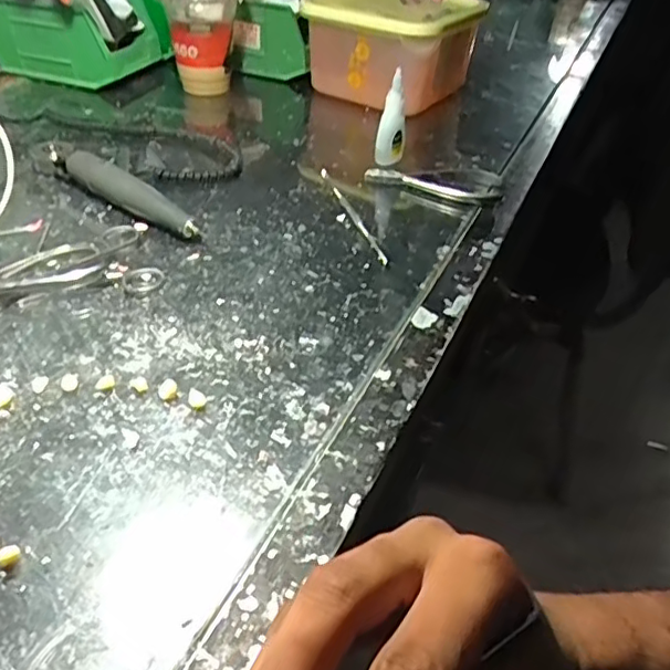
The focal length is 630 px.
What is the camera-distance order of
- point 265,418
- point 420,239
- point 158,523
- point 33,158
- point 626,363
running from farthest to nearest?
point 626,363
point 33,158
point 420,239
point 265,418
point 158,523

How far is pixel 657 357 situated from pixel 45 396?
134.1cm

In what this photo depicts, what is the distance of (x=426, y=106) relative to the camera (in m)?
0.736

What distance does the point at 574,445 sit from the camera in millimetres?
1463

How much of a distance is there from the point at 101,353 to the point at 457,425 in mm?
1158

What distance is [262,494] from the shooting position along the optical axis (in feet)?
1.049

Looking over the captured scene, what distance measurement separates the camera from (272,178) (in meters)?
0.587

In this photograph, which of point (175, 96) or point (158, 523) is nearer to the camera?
point (158, 523)

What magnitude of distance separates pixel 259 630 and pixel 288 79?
2.198ft

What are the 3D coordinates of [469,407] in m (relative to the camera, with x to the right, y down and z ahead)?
(0.301, 0.162, 1.418)

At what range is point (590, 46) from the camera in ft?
3.046

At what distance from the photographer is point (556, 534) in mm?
1215

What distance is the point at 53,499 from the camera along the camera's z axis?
0.311 meters

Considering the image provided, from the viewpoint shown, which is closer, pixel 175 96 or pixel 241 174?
pixel 241 174

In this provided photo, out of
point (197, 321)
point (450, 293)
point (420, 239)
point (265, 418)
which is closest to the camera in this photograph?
point (265, 418)

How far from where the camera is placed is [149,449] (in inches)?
13.29

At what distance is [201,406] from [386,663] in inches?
8.76

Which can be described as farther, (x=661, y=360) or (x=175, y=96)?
(x=661, y=360)

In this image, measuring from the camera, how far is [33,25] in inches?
28.14

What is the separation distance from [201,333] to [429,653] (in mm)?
285

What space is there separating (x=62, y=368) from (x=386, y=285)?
224 mm

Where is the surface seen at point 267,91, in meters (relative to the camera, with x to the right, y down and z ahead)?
(-0.087, -0.312, 0.810)

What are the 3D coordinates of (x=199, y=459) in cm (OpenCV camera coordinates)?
(-7.1, 6.5, 33.3)
